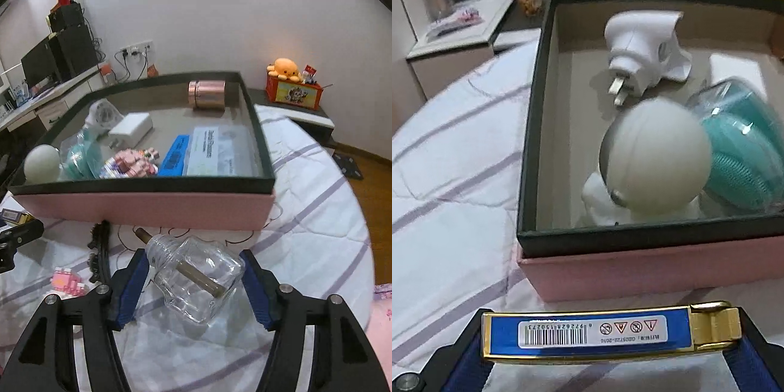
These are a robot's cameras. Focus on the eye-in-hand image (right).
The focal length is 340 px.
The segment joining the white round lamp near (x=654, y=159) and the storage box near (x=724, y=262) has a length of 5.1 centimeters.
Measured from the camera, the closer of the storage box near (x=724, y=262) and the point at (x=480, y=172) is the storage box near (x=724, y=262).
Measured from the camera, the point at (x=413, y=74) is 96.7 centimeters away.
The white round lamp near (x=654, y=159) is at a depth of 11.1 centimeters.
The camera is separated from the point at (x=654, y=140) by 11.2 centimeters.
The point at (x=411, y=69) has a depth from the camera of 94.7 centimeters.
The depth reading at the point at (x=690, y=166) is 11.5 centimeters.
